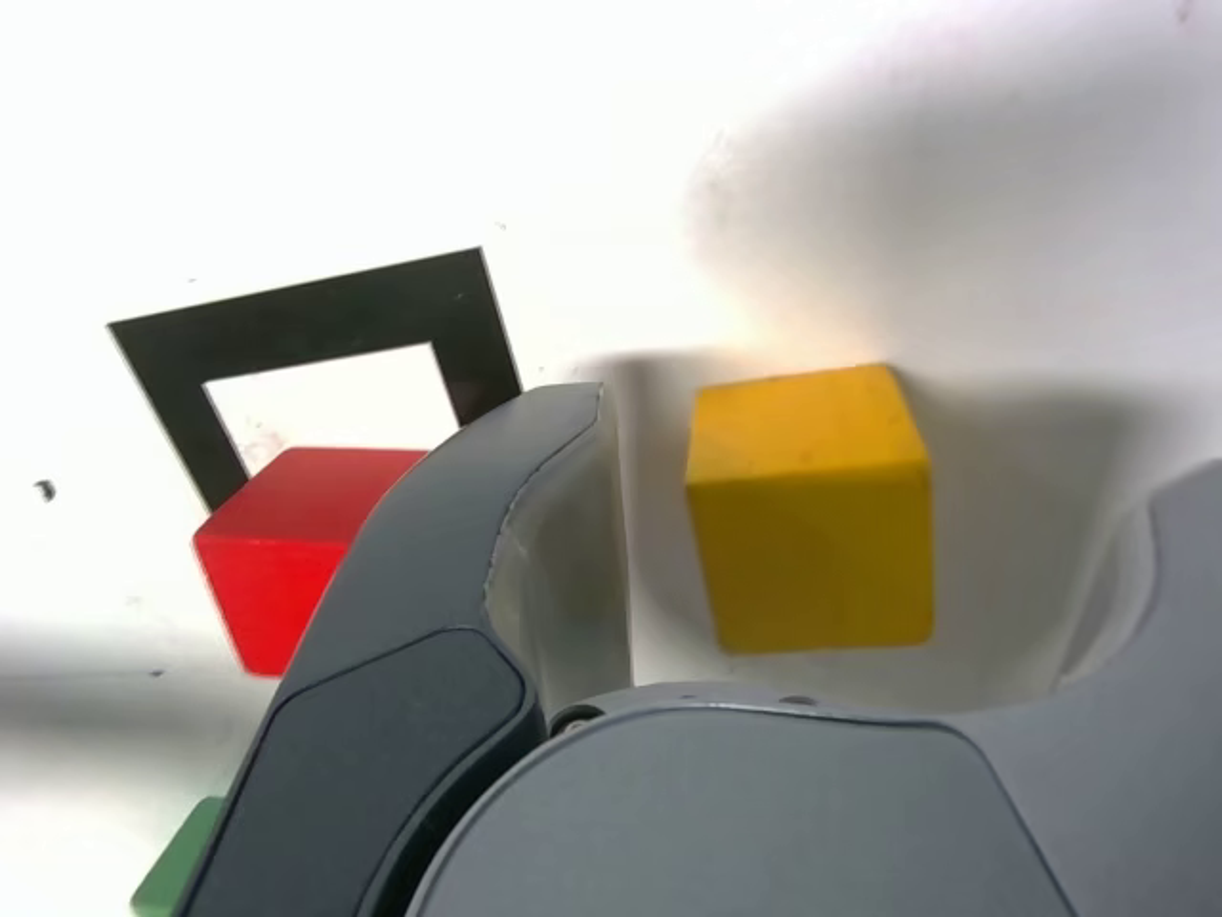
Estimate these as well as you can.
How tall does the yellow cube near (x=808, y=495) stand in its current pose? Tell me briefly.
The yellow cube near (x=808, y=495) rises 0.050 meters from the tabletop.

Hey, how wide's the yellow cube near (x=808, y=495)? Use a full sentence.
To grasp the yellow cube near (x=808, y=495), the gripper must open about 0.037 meters.

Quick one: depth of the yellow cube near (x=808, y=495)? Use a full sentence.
Relative to the camera, the yellow cube near (x=808, y=495) sits at a depth of 0.119 meters.

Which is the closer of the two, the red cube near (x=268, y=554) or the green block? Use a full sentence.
Of the red cube near (x=268, y=554) and the green block, the camera is closer to the red cube.

